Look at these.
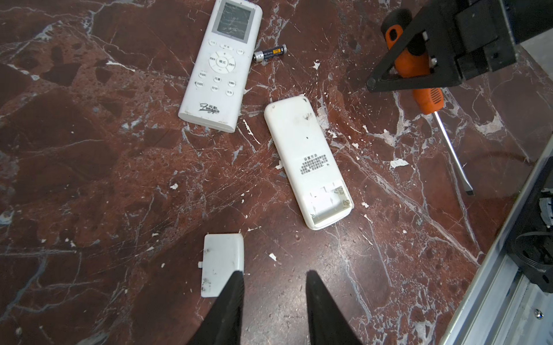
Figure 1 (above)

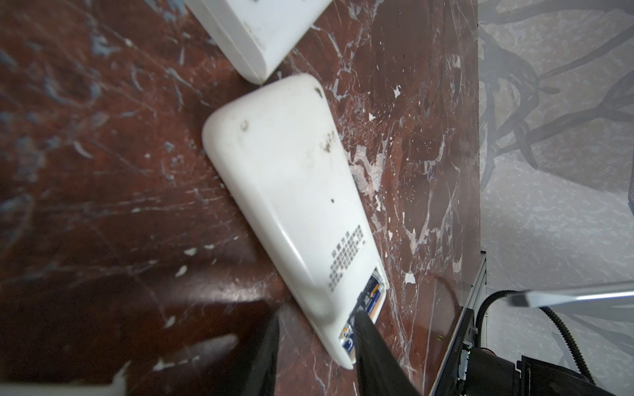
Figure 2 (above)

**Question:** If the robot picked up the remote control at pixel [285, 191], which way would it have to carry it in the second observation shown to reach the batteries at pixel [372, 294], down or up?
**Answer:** Down

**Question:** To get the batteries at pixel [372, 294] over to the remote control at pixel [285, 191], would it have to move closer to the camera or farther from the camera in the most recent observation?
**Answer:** Closer

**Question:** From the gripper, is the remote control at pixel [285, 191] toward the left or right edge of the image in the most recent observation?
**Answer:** Left

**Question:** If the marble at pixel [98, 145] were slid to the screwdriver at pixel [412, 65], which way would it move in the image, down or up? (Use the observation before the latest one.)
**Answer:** Up

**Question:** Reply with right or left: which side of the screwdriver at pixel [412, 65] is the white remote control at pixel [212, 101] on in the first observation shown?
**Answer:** Left

